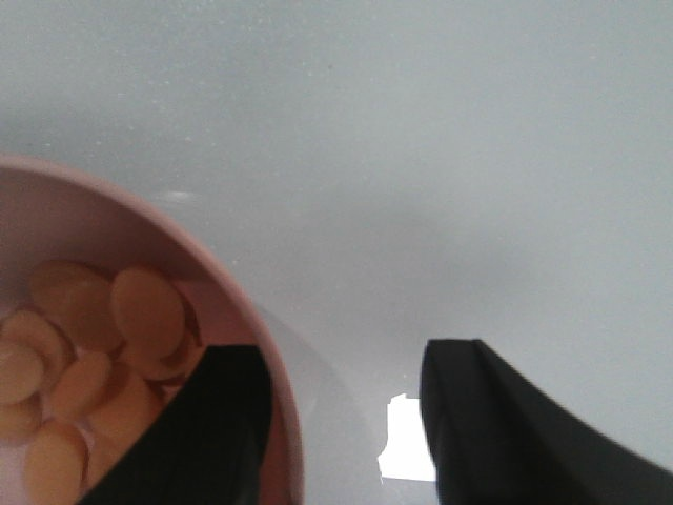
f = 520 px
Give the depth of the spot at x=157, y=160 relative to the camera.
Answer:
roughly 17.3 cm
how far is it the spot at x=327, y=347 to the ham at x=95, y=347
Answer:
roughly 7.1 cm
I'd like the distance from the camera to the ham at x=95, y=347.
Answer:
roughly 15.4 cm
For the log: distance between the spot at x=480, y=186 and the spot at x=238, y=335?
Answer:
roughly 8.9 cm
Say the depth of the spot at x=122, y=385.
Answer:
roughly 15.5 cm
Based on this photo, what's the distance between the spot at x=157, y=160 and the spot at x=389, y=194?
Answer:
roughly 7.8 cm
